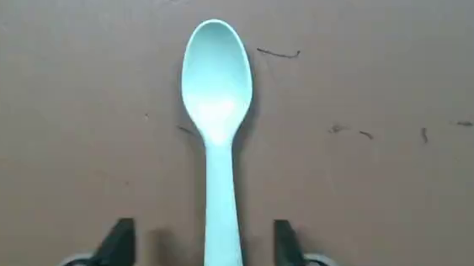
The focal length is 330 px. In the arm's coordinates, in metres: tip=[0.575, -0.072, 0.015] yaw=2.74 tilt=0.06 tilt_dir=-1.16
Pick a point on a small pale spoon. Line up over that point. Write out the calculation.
Small pale spoon: pixel (217, 93)
Where the gripper would land: (206, 230)
Gap right in the image ≈ 0.006 m
Gap up in the image ≈ 0.066 m
Image right, in the arm's axes = (cos(yaw), sin(yaw)) = (cos(2.74), sin(2.74)) = (-0.920, 0.391)
Image up, in the arm's axes = (-sin(yaw), cos(yaw)) = (-0.391, -0.920)
Move = gap right * image right + gap up * image up = 0.006 * (-0.920, 0.391) + 0.066 * (-0.391, -0.920) = (-0.031, -0.058) m
Target = tip + move = (0.575, -0.072) + (-0.031, -0.058) = (0.544, -0.130) m
Distance to move = sqrt((-0.031)^2 + (-0.058)^2) = 0.066 m
Lined up before the move (within 0.02 m)? 0.066 >= 0.02, so no
